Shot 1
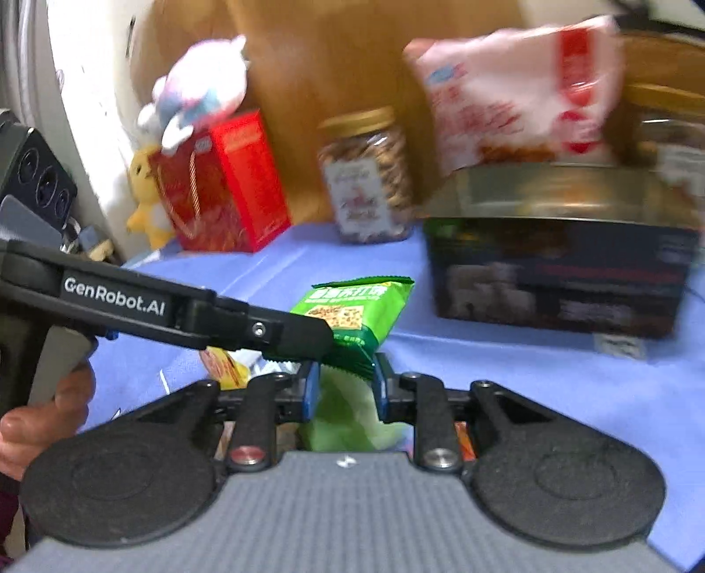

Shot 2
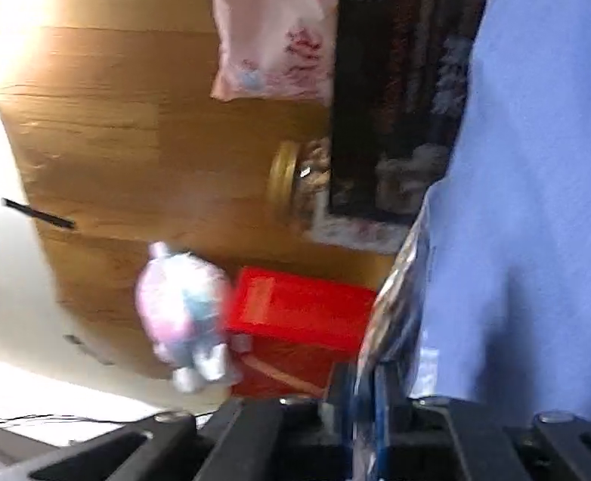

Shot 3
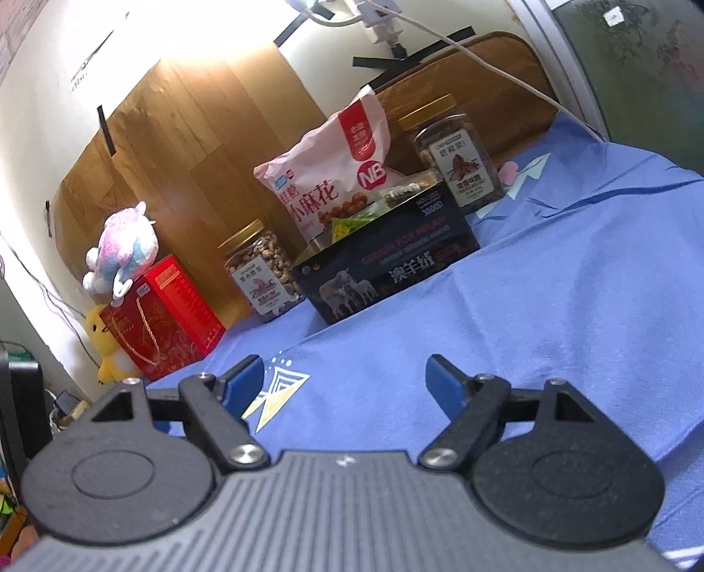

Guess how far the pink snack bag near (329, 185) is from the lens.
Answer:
approximately 47.6 cm
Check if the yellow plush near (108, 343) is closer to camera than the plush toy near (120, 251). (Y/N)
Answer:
N
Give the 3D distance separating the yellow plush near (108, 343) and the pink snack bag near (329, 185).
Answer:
approximately 60.2 cm
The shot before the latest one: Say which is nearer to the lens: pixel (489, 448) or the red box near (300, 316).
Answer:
pixel (489, 448)
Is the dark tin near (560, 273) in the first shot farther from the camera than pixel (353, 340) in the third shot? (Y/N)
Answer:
N
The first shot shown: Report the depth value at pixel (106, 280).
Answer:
approximately 7.4 cm
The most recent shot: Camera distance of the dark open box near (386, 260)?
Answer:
approximately 35.4 cm
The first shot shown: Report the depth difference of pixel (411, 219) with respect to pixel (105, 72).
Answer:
approximately -16.7 cm
